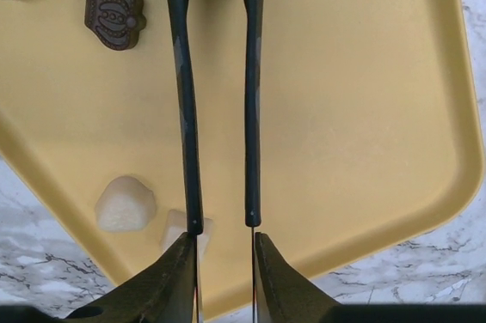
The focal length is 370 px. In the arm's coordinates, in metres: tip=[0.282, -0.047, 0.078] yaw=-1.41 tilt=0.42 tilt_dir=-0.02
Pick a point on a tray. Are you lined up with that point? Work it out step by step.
Tray: pixel (357, 112)
Where the gripper would land: (220, 176)
Offset right in the image ≈ 0.073 m
Offset up in the image ≈ 0.035 m
Image right, in the arm's axes = (cos(yaw), sin(yaw)) = (cos(-1.41), sin(-1.41)) = (0.160, -0.987)
Image up, in the arm's axes = (-sin(yaw), cos(yaw)) = (0.987, 0.160)
Move = offset right × image right + offset up × image up = 0.073 × (0.160, -0.987) + 0.035 × (0.987, 0.160) = (0.046, -0.066) m
New position = tip + move = (0.282, -0.047) + (0.046, -0.066) = (0.328, -0.113) m
Distance to move = √(0.046² + (-0.066)²) = 0.080 m
Lined up (within 0.02 m)? 0.080 ≥ 0.02, so no
